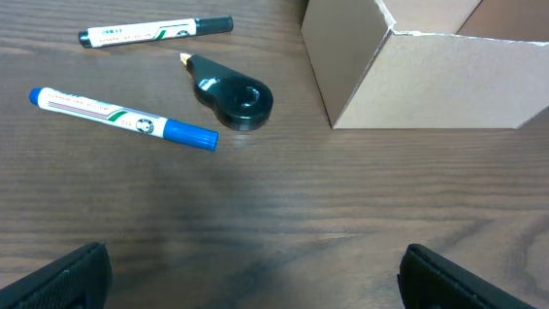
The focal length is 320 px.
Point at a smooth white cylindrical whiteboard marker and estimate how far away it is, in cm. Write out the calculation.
Location: (98, 37)
Endpoints: (78, 39), (232, 24)
Size in pixels = √((232 - 78)² + (39 - 24)²) = 155 px
Real size ≈ 13.9 cm
Distance from the camera = focal length × real size / size in pixels = 320 × 13.9 / 155 = 28.7 cm
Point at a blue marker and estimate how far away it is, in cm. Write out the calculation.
Location: (63, 103)
Endpoints: (30, 94), (216, 142)
Size in pixels = √((216 - 30)² + (142 - 94)²) = 192 px
Real size ≈ 13.9 cm
Distance from the camera = focal length × real size / size in pixels = 320 × 13.9 / 192 = 23.2 cm
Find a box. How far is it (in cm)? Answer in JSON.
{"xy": [435, 48], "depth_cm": 19.6}
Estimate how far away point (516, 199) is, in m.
0.254
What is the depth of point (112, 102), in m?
0.249
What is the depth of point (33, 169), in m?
0.210
